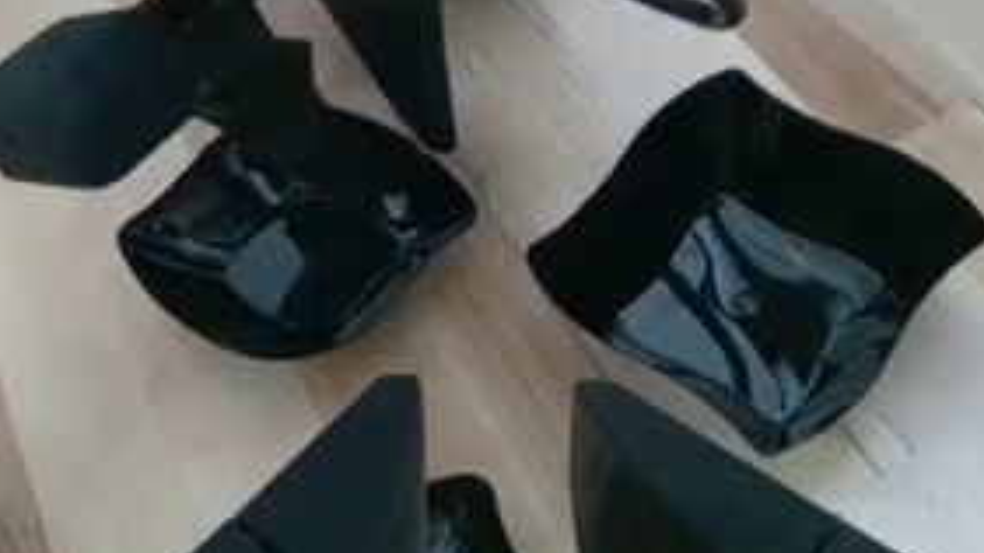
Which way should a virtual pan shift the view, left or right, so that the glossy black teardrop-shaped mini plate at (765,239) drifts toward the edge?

Left

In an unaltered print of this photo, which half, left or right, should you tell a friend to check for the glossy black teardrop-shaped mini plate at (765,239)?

Right

